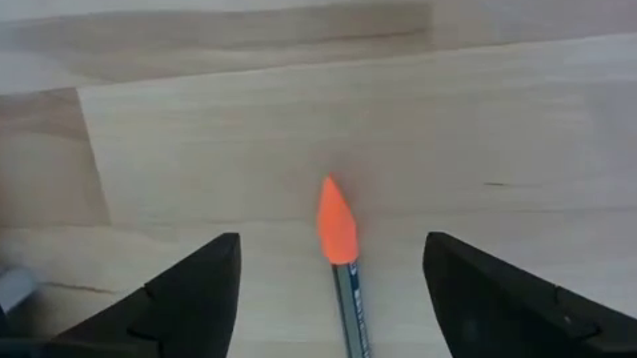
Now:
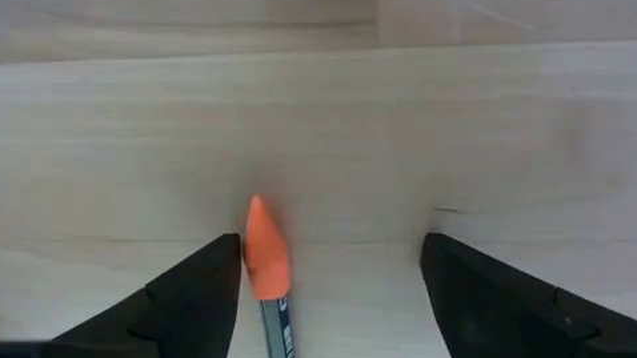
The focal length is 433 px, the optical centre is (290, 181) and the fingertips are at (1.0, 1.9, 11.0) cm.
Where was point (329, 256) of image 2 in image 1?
[394, 227]
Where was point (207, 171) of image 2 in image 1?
[292, 159]
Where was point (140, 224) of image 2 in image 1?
[239, 206]
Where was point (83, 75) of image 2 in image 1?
[195, 87]
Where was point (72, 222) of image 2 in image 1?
[182, 207]
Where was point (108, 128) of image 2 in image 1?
[214, 128]
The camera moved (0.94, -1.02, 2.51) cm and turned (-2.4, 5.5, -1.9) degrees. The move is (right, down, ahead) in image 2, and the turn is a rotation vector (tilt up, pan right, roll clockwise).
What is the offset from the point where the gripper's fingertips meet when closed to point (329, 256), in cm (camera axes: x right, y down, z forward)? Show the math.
Same point in image 1: (394, 227)
Lens distortion: small
With the camera's turn undone = (394, 227) rotated by (2.4, -5.5, 1.9) degrees = (349, 211)
Disparity in y = 211 − 256 = -45 px
Pixels from centre = 211 − 181 = 30 px
Depth = (focal length × move down − pixels from centre × move ahead) ÷ disparity = (433 × (-1.02) − 30 × 2.51) ÷ (-45) = (-441.66 − 75.3) ÷ (-45) = -516.96 ÷ (-45) = 11.5 cm
Right of the camera = (x − centre x) × depth ÷ focal length = (329 − 290) × 11.5 ÷ 433 = 1.0 cm
Down from the camera = (y − centre y) × depth ÷ focal length = (256 − 181) × 11.5 ÷ 433 = 2.0 cm
Offset = (right, down, depth) − fingertips = (1.0, 2.0, 11.5) − (1.0, 1.9, 11.0) = (0.0, 0.1, 0.5) cm
Would the fingertips close on that exact spot? yes
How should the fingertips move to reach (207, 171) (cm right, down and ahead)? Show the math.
Same point in image 1: (292, 159)
Lens distortion: small
With the camera's turn undone = (292, 159) rotated by (2.4, -5.5, 1.9) degrees = (251, 140)
Disparity in x = 251 − 207 = 44 px
Pixels from centre = 251 − 290 = -39 px
Depth = (focal length × move right − pixels from centre × move ahead) ÷ disparity = (433 × 0.94 − (-39) × 2.51) ÷ 44 = (407.02 − (-97.89)) ÷ 44 = 504.91 ÷ 44 = 11.5 cm
Right of the camera = (x − centre x) × depth ÷ focal length = (207 − 290) × 11.5 ÷ 433 = -2.2 cm
Down from the camera = (y − centre y) × depth ÷ focal length = (171 − 181) × 11.5 ÷ 433 = -0.3 cm
Offset = (right, down, depth) − fingertips = (-2.2, -0.3, 11.5) − (1.0, 1.9, 11.0) = (-3.2, -2.2, 0.5) cm
Would the fingertips close on that exact spot? no
